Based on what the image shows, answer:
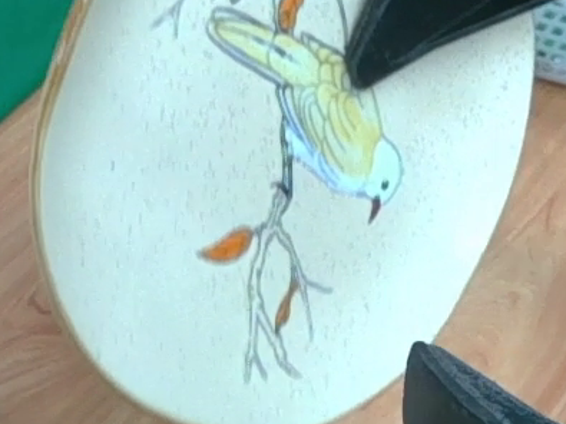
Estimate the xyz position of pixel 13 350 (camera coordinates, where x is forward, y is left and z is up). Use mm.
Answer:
(483, 145, -74)

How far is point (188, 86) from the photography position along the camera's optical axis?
26.9 cm

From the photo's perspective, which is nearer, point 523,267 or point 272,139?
point 272,139

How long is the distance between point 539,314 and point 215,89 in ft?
1.11

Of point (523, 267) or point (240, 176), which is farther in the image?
point (523, 267)

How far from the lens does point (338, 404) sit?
317 millimetres

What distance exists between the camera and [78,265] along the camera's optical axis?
0.25 meters

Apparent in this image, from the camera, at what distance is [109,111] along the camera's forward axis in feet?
0.83

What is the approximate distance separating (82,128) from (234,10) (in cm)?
6.0

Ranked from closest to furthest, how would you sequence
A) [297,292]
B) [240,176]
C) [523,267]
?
[240,176]
[297,292]
[523,267]

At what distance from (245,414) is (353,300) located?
61mm

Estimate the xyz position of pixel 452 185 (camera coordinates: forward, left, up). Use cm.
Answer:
(34.8, -6.1, 0.9)

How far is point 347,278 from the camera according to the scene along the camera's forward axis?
0.33m

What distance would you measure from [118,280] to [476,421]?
0.16 meters

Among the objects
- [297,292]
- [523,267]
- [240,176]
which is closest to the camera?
[240,176]

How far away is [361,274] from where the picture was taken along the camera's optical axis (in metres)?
0.33

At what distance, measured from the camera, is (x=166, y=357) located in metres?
0.27

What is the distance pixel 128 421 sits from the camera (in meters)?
0.47

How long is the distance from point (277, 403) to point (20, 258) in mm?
261

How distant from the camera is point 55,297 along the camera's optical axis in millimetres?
241

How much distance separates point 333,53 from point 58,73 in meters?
0.10

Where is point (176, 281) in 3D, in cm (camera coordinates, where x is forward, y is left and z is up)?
(27.6, 3.2, -2.1)
